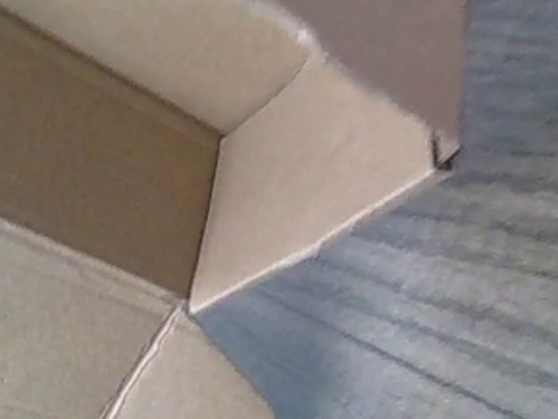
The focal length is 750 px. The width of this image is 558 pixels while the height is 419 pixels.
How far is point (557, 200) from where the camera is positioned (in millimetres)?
188

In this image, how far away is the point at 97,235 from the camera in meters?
0.198

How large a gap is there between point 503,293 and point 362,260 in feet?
0.195

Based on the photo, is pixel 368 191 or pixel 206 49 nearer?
pixel 368 191

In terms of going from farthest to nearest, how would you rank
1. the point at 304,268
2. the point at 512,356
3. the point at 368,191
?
the point at 304,268
the point at 512,356
the point at 368,191

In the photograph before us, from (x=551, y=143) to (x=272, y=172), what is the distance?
74 mm

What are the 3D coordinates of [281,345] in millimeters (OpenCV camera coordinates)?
(1, 49, 269)

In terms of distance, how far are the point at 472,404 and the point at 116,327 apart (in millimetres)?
98

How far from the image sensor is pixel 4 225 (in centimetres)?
18.9

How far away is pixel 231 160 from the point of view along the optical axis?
21.7 centimetres

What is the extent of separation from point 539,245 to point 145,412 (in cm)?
12.0

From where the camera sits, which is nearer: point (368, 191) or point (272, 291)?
point (368, 191)

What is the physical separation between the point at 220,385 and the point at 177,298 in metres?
0.031

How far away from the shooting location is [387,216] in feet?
0.788

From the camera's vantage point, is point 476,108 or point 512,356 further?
point 476,108

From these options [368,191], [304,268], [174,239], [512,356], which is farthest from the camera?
[304,268]

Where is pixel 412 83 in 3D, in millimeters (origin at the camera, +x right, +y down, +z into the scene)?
(25, -23, 138)

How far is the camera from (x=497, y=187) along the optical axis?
206 millimetres

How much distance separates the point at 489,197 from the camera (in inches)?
8.14

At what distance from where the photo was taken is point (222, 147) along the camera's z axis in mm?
226

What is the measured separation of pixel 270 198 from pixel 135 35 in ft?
0.192

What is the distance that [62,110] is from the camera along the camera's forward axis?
0.666 ft

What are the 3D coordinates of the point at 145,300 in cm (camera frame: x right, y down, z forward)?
(-3.5, 2.5, 20.4)
